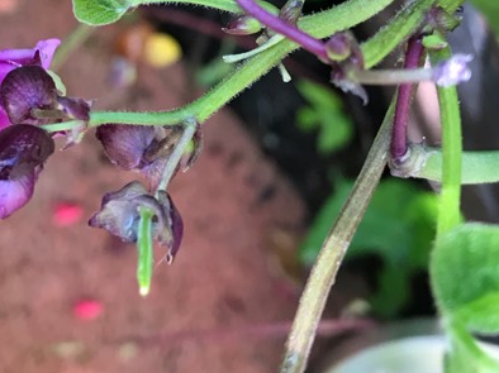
* **length (the green stem at pixel (450,158)):** 3 cm
